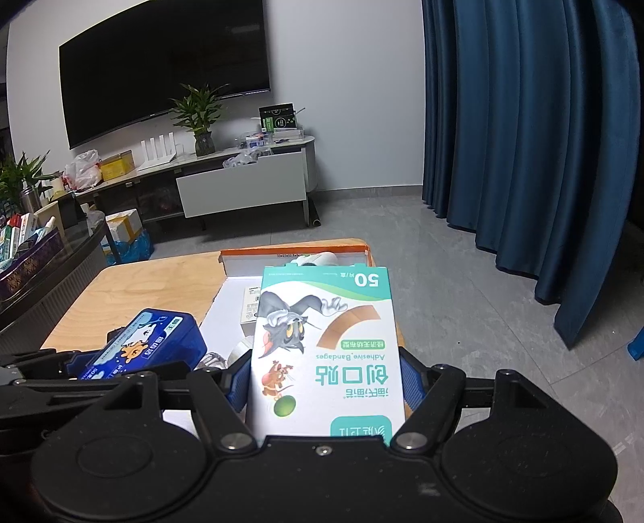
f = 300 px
Input: Estimate, in the real 3D scene, the distance from the point at (82, 335) to the point at (498, 386). (Unit: millimeters) A rough figure will do. Digits only.
Output: 551
Input: Estimate, in the real 3D scene, the distance from the point at (398, 68) to the point at (317, 145). (Unit: millimeters) A rough figure will do. Digits only.
Output: 699
Input: Estimate, in the real 3D scene, the distance from the point at (85, 391) to the point at (308, 268). (Unit: millimeters) A rough figure will do. Digits only.
Output: 123
Input: Looking at this photo, is the point at (85, 391) or the point at (317, 145) farther from where the picture was taken?
Output: point at (317, 145)
